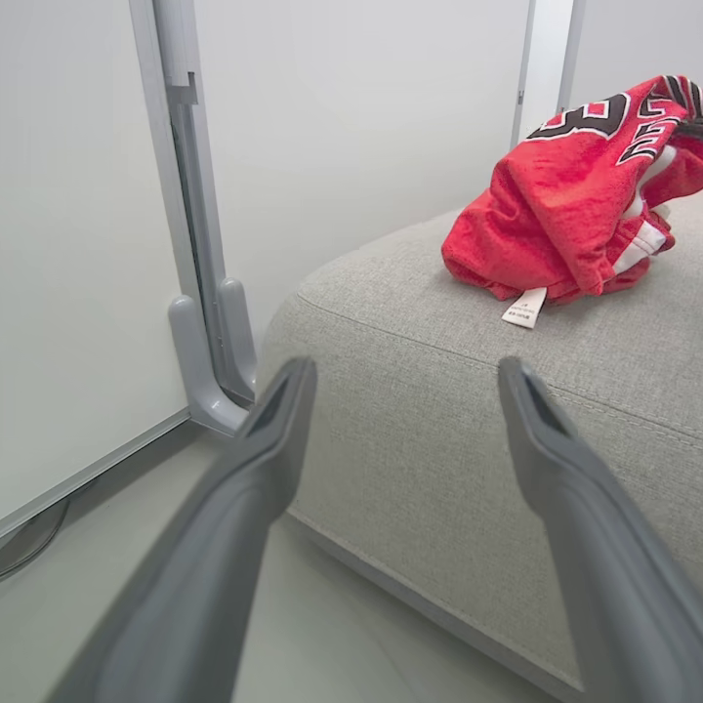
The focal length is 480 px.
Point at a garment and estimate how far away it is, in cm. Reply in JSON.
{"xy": [562, 230], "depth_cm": 31.4}
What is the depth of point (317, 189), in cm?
77.9
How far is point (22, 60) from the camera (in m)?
0.40
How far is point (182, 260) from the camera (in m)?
0.61
